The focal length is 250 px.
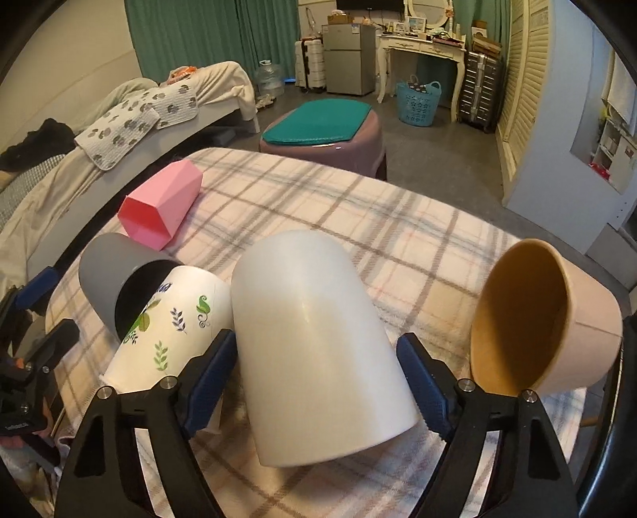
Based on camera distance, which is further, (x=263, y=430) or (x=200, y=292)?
(x=200, y=292)

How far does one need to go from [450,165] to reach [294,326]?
4.916 ft

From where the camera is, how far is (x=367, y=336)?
0.086 meters

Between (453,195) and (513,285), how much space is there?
112.5 cm

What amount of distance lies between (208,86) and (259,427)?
1595 millimetres

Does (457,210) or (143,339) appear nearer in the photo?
(143,339)

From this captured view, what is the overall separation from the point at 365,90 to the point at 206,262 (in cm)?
262.2

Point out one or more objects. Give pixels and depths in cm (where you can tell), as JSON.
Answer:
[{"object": "plain white cup", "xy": [315, 343], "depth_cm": 8.1}, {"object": "grey cup", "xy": [104, 271]}, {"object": "green cushion", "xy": [323, 132], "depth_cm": 43.1}, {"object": "leaf-print white cup", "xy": [167, 335], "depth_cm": 9.4}, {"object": "tan cup", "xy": [542, 323]}]

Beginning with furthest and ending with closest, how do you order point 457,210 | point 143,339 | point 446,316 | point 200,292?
1. point 457,210
2. point 446,316
3. point 200,292
4. point 143,339

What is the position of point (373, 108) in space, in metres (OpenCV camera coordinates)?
(0.482, -1.394, 1.786)

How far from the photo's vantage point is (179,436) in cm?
4.6

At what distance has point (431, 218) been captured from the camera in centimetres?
20.4

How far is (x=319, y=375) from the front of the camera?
0.073m

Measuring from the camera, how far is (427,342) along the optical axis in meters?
0.142

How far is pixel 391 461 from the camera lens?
0.333ft

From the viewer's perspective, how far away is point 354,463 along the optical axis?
4.08 inches

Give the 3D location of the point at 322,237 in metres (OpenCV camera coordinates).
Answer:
(0.002, -0.015, 0.119)

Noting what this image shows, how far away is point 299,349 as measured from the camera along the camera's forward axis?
3.13 inches
